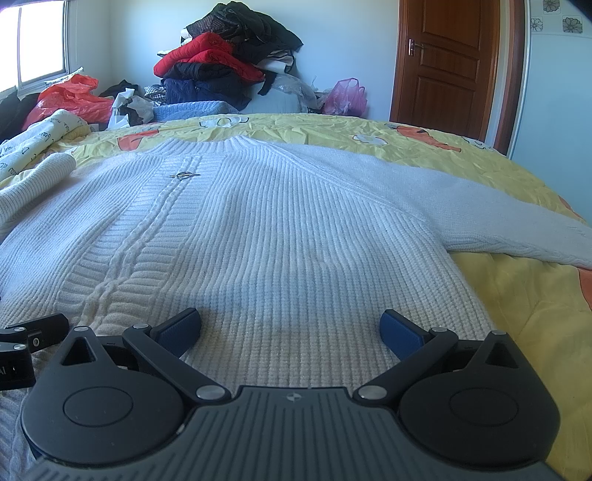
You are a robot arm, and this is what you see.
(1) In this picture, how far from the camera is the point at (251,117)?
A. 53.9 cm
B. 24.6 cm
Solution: A.
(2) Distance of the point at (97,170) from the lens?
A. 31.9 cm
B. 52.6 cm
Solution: A.
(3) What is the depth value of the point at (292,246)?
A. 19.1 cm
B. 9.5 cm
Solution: A.
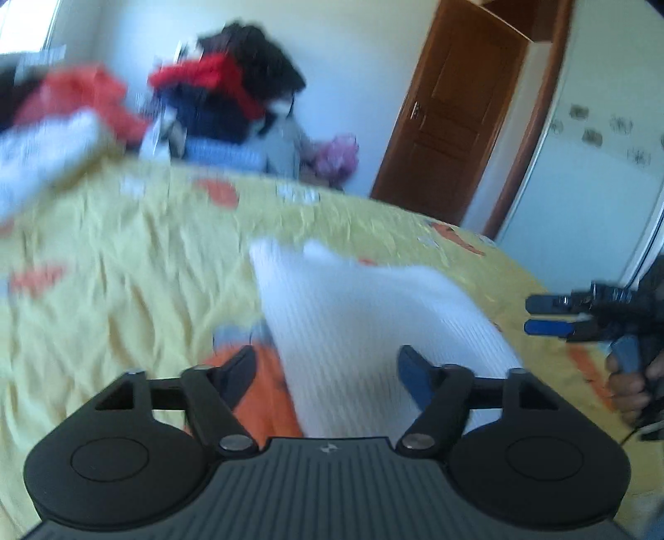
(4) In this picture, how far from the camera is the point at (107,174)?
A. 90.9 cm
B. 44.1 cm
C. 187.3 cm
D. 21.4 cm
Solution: B.
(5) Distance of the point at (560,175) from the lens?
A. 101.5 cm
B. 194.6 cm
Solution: A.
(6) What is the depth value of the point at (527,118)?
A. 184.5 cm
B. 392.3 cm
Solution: A.
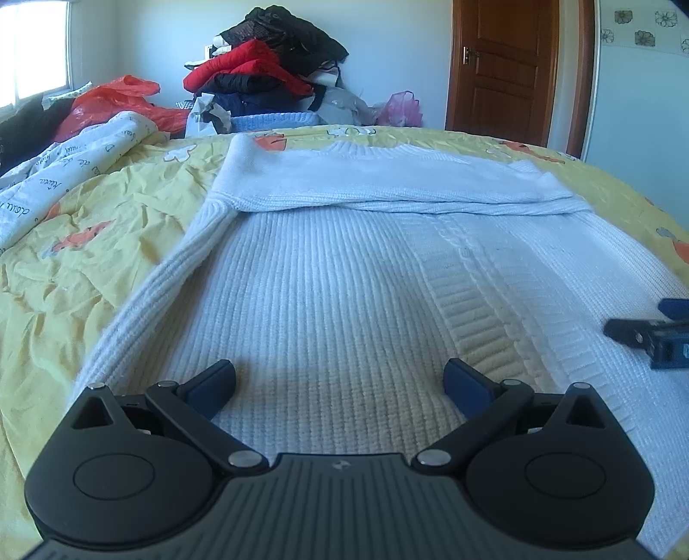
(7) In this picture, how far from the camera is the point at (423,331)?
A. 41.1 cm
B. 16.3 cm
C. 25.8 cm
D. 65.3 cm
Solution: B.
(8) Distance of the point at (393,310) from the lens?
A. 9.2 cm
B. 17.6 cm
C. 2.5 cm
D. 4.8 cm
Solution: B.
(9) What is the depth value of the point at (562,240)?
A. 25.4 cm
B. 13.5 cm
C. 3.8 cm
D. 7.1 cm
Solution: A.
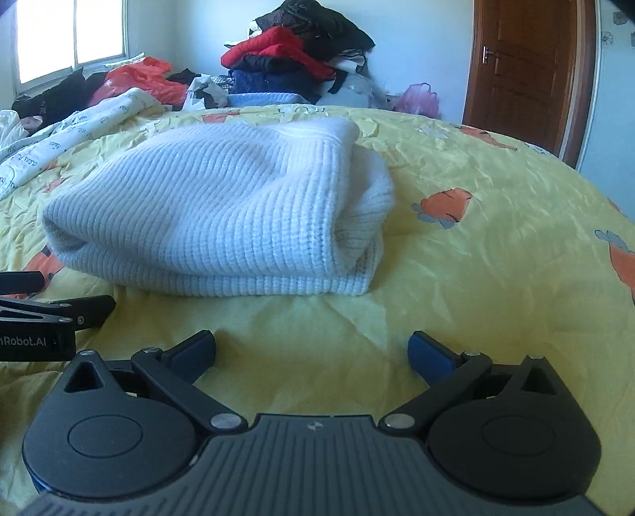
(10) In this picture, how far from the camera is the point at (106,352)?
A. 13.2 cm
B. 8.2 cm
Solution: A.
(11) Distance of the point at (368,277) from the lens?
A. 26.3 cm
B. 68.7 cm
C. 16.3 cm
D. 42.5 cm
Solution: C.
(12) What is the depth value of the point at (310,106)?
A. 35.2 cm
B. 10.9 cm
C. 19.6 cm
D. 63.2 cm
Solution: D.
